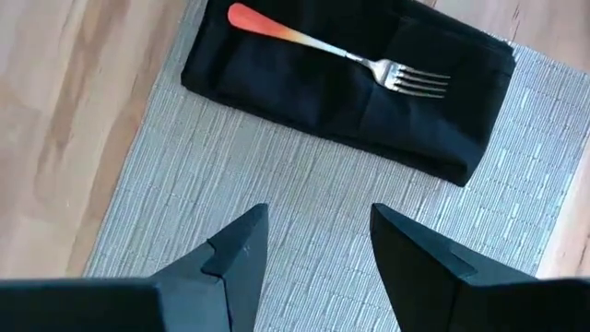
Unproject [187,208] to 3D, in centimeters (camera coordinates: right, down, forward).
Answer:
(-8.7, 3.4, 23.9)

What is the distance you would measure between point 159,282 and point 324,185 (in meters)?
0.215

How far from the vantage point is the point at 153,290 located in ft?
0.109

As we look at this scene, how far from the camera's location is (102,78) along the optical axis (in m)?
0.232

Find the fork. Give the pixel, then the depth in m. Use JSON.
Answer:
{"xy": [341, 53], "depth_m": 0.229}

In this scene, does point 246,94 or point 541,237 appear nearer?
point 246,94

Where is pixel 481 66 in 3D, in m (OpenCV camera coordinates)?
(0.143, -0.077, 0.227)

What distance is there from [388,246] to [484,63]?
8.23 inches

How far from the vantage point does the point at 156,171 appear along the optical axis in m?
0.237

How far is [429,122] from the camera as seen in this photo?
0.230 metres

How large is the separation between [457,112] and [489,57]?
0.153ft

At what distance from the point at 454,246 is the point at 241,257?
0.051 metres

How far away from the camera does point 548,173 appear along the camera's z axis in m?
0.260

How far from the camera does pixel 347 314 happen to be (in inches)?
9.87

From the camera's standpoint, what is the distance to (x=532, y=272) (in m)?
0.261

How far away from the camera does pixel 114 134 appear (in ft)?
0.767
